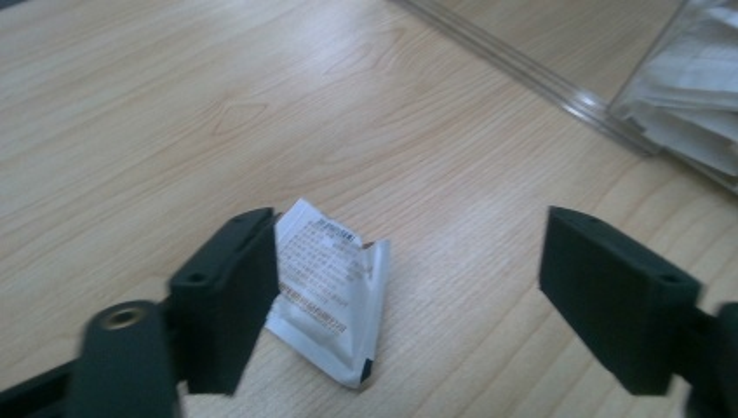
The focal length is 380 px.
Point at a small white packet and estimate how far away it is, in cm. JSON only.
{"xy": [326, 288], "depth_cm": 13.7}
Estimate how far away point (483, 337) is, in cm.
13.6
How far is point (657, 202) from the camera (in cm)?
16.5
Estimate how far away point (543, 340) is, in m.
0.135
